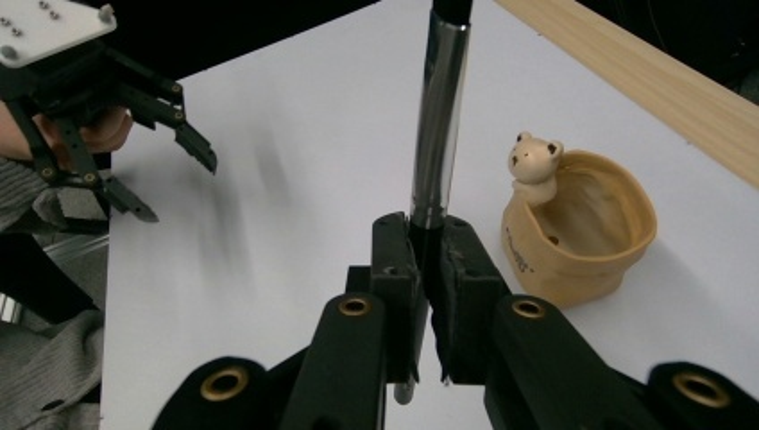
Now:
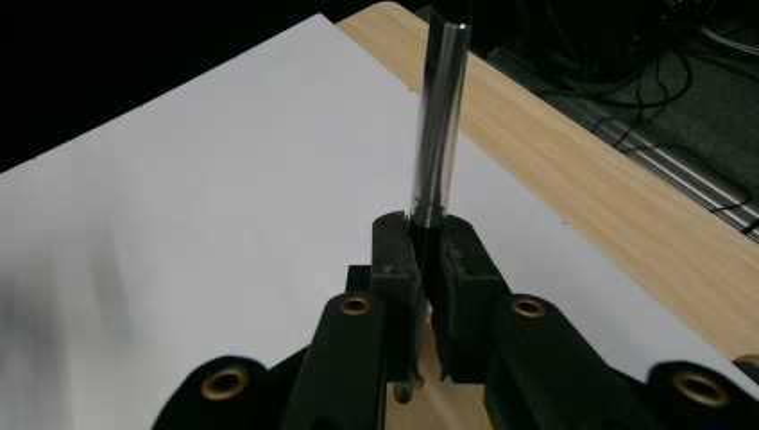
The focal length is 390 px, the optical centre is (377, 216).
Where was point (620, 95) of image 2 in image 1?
hidden
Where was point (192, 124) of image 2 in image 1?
[338, 54]
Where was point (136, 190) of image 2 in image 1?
[293, 100]
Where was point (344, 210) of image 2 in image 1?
[481, 123]
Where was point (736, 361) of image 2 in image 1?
out of view
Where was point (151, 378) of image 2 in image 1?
[316, 231]
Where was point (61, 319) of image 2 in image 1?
[237, 186]
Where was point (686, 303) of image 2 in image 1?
out of view
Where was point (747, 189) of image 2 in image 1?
out of view
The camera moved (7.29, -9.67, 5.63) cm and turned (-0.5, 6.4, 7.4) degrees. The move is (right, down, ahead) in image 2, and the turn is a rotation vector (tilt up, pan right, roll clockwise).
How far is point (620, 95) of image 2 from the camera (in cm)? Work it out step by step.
Same point in image 1: hidden, so can't triangulate
Estimated depth: about 128.2 cm
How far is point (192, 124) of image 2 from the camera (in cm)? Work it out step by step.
Same point in image 1: (338, 54)
Lens distortion: small
With the camera's turn undone = (338, 54) rotated by (0.5, -6.4, -7.4) degrees = (272, 56)
Disparity in x = 272 - 192 = 80 px
Pixels from centre = 272 - 377 = -105 px
Depth = (focal length * move right - pixels from centre * move ahead) / disparity = (390 * 7.29 - (-105) * 5.63) / 80 = (2843.1 - (-591.15)) / 80 = 3434.25 / 80 = 42.9 cm
